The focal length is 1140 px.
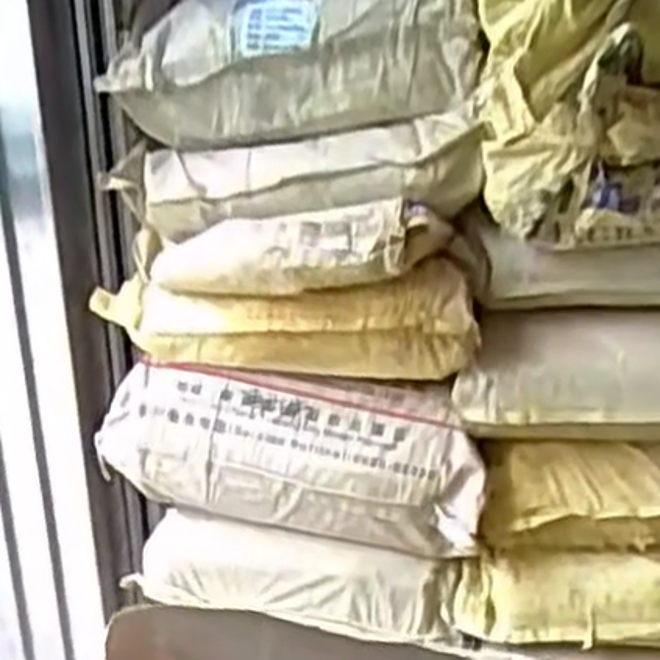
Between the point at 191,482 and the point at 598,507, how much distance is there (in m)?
0.475

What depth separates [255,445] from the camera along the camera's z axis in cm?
132.3

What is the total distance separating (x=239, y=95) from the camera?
1.275 m

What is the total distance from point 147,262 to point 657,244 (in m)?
0.561

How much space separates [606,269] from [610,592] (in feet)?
1.274

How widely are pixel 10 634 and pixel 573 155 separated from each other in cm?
101.5

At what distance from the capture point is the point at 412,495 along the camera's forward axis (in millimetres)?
1297

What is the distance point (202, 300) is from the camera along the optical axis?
129.2cm

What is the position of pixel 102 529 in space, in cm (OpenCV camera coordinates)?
(-29.8, 26.1, 146.2)

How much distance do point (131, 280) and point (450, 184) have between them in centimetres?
37.3

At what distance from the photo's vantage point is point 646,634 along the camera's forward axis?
1298 millimetres

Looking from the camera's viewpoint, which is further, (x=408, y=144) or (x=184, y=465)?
(x=184, y=465)

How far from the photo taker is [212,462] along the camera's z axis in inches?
52.25

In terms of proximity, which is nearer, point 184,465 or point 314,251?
point 314,251

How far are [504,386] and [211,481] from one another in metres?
0.365

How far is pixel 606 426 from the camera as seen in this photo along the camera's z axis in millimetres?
1253

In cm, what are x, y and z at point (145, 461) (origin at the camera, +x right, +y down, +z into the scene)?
(-22.1, 15.7, 135.3)

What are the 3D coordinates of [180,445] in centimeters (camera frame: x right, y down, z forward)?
(-17.8, 13.6, 133.8)

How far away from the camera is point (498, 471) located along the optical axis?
129.8 centimetres

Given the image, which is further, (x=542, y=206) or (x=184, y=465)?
(x=184, y=465)

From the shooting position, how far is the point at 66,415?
4.664 feet
